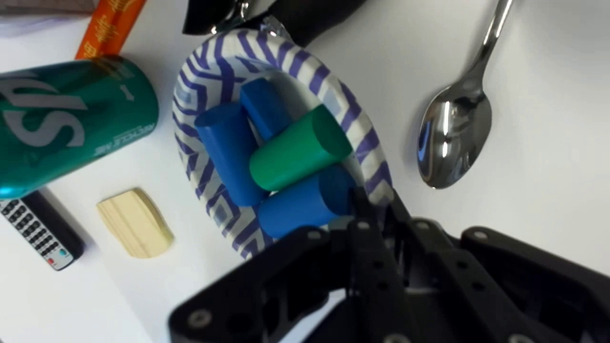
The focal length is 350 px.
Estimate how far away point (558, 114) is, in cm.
19.4
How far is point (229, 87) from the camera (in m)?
0.208
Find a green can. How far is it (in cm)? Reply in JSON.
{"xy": [72, 119], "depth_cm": 20.4}
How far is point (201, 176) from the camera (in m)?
0.236
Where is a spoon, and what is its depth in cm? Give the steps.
Location: (455, 135)
Edge pixels: (427, 184), (500, 32)
Apparent span = √((500 - 427)² + (184 - 32)²) = 169 px
Actual span ≈ 9.0 cm
Distance = focal length × actual span / apparent span = 350 × 9.0 / 169 = 18.6 cm
